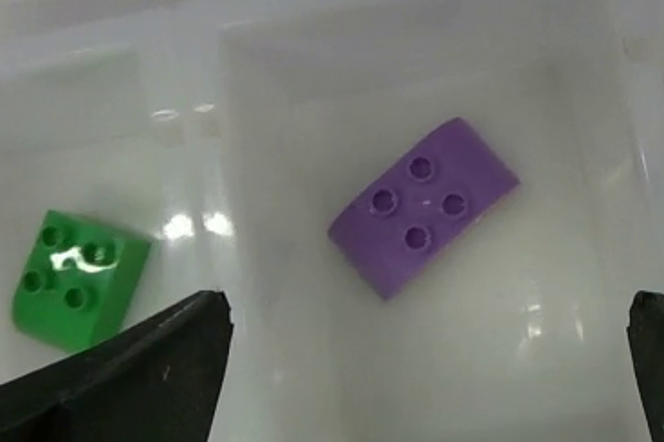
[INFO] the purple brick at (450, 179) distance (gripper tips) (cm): 8.8
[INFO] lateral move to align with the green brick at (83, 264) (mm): 115 left
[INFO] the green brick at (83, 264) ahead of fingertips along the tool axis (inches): 2.3
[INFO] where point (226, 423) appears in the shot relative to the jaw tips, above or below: below
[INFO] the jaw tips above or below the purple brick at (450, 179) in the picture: below
